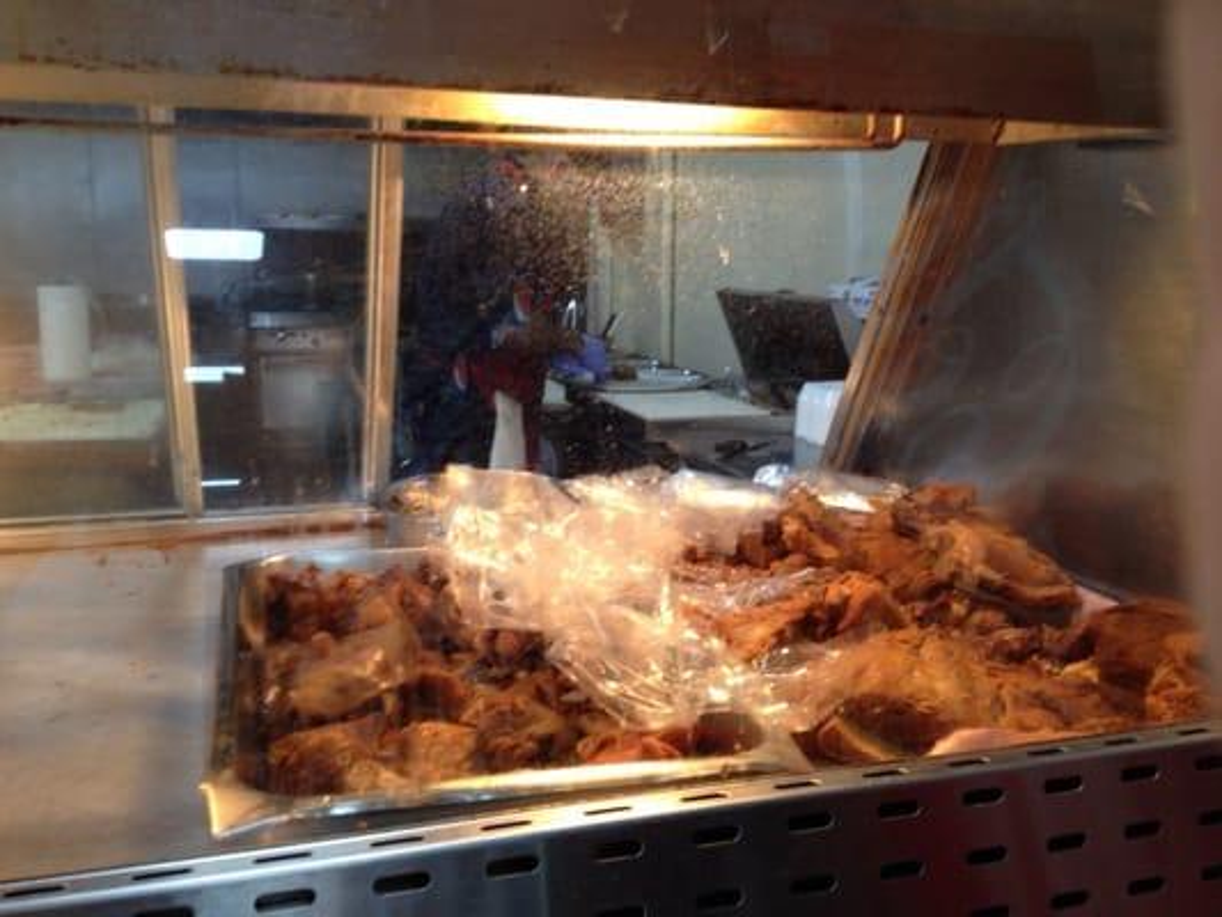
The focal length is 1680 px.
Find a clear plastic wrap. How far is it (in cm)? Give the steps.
Position in the image: (604, 578)
Edges: (441, 487), (753, 675)
Size in the image = √((753 − 441)² + (675 − 487)²) = 364 px
Real size ≈ 28.4 cm
Depth = focal length × real size / size in the image = 1680 × 28.4 / 364 = 131.1 cm
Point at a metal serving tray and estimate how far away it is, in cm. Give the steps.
Position in the image: (457, 792)
Edges: (218, 691), (782, 769)
Size in the image = √((782 − 218)² + (769 − 691)²) = 569 px
Real size ≈ 33.8 cm
Depth = focal length × real size / size in the image = 1680 × 33.8 / 569 = 99.8 cm
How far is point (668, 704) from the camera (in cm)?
109.5
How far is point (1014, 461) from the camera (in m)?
1.472
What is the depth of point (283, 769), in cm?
102.1
